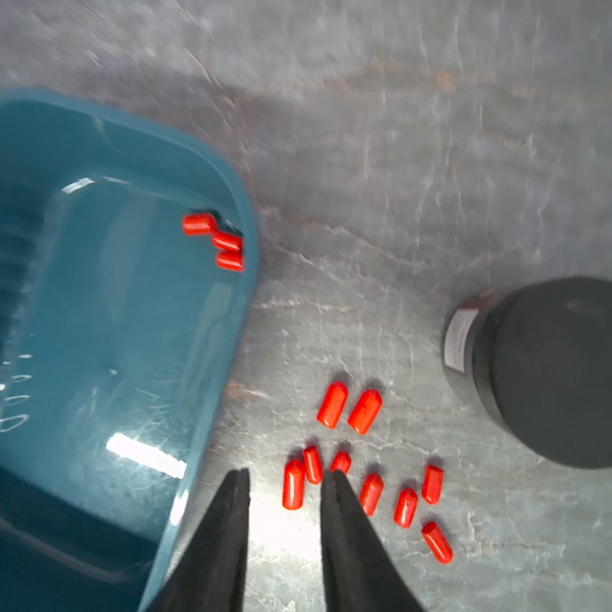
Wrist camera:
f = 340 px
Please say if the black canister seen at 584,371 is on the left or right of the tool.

Right.

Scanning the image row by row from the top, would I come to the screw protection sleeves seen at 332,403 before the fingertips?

Yes.

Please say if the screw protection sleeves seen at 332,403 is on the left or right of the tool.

Right.

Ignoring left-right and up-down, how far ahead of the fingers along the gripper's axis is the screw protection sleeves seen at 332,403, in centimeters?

Around 8.2 cm.

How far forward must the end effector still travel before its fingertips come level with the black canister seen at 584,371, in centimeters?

Around 4.3 cm.

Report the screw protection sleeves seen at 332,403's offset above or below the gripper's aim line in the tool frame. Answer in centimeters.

4.5 cm down.

